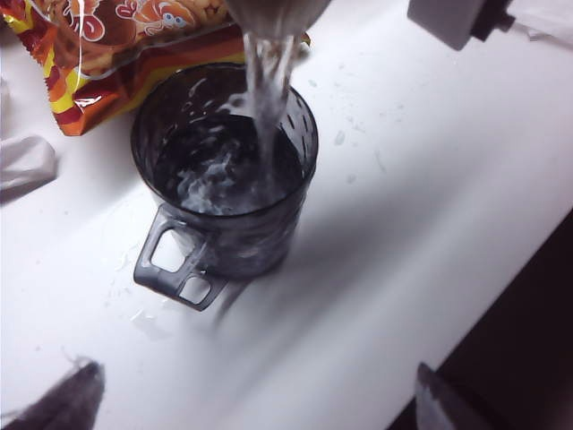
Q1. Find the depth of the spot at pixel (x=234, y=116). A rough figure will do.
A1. 20 centimeters

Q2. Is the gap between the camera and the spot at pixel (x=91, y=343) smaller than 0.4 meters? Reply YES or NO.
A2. YES

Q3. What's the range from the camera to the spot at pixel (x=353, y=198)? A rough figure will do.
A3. 27 centimeters

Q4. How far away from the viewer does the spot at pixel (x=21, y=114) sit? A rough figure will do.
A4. 27 centimeters

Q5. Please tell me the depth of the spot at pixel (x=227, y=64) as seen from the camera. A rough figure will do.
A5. 18 centimeters

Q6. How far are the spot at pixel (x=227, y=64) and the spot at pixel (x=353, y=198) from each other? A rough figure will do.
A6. 13 centimeters

